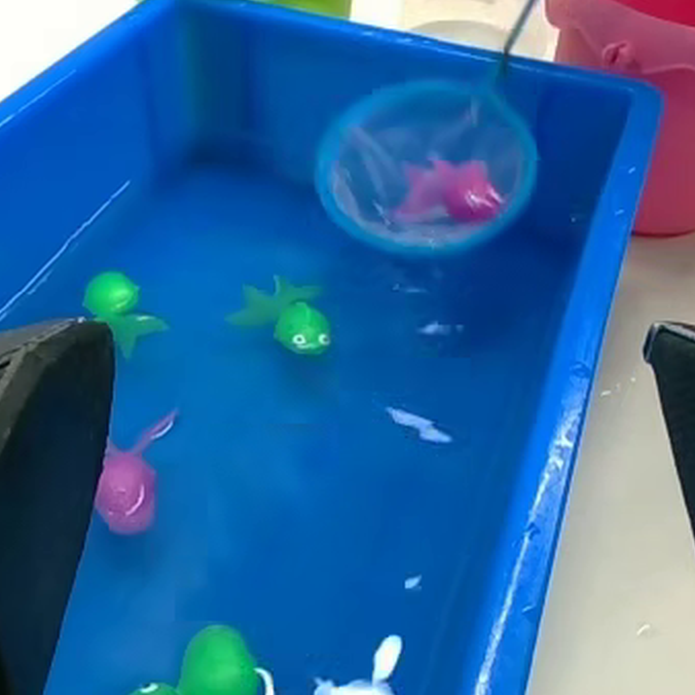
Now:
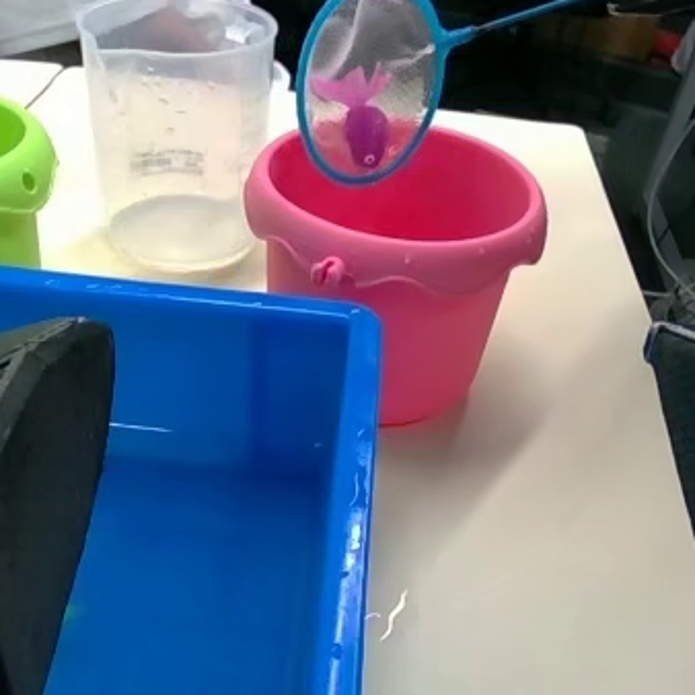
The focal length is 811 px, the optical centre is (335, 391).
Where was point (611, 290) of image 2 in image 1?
out of view
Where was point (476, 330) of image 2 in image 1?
out of view
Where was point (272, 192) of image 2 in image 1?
out of view
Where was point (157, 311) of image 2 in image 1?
[458, 68]
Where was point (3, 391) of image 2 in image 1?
on the gripper
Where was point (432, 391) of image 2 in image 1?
[694, 203]
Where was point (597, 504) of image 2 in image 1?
out of view
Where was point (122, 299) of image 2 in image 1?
[429, 53]
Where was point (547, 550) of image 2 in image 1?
out of view
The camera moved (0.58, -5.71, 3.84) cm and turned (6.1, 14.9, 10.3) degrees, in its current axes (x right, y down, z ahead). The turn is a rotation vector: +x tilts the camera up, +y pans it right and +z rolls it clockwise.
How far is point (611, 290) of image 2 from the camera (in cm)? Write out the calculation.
In image 1: out of view, so can't triangulate
Depth by eye ~ 42.4 cm
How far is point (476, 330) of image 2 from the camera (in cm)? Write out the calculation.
In image 1: out of view, so can't triangulate
Depth by eye ~ 30.4 cm
